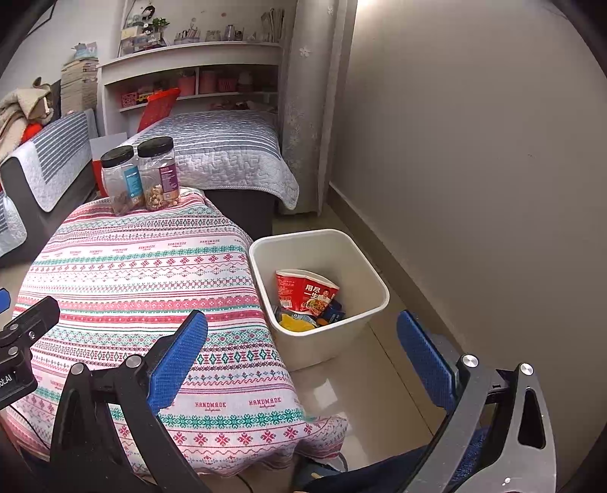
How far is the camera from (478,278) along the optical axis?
1.547 ft

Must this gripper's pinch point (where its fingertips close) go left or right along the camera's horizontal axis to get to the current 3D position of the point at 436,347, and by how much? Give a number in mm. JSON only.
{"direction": "right", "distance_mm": 49}

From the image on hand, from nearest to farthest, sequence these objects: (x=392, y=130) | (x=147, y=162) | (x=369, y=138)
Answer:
1. (x=147, y=162)
2. (x=392, y=130)
3. (x=369, y=138)

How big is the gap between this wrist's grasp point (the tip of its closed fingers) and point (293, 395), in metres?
0.21

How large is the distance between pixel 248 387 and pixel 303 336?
0.366ft

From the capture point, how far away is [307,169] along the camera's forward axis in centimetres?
82.3

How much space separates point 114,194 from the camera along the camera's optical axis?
421mm

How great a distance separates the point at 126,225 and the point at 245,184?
1.093 feet

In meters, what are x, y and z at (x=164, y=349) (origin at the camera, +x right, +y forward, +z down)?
(-0.052, 0.071, 0.039)

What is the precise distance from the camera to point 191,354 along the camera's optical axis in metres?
0.09

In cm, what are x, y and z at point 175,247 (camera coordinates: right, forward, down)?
(-25.6, 41.7, 0.1)

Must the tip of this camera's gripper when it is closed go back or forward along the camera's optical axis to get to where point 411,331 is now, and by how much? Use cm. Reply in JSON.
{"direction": "back", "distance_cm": 3.9}

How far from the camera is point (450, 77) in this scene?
1.301 feet

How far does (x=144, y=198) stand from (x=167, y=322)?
1.204ft

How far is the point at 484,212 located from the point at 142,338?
0.73 m

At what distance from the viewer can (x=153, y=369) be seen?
0.198 ft

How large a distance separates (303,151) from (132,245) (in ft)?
2.02

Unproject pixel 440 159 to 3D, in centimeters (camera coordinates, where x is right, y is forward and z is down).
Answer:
(37.0, 52.3, -23.9)

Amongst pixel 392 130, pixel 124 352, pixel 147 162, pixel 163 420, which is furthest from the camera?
pixel 392 130

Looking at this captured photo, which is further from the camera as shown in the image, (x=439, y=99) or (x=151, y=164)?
(x=439, y=99)

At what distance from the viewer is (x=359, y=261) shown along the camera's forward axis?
476 mm

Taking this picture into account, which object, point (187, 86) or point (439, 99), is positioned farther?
point (187, 86)

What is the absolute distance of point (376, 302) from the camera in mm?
434

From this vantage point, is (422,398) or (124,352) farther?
(422,398)

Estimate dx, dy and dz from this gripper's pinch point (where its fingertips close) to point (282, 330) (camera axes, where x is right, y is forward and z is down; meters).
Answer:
(-0.032, 0.195, 0.083)

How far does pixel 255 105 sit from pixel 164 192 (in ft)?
2.74

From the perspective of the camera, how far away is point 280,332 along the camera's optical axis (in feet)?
1.07
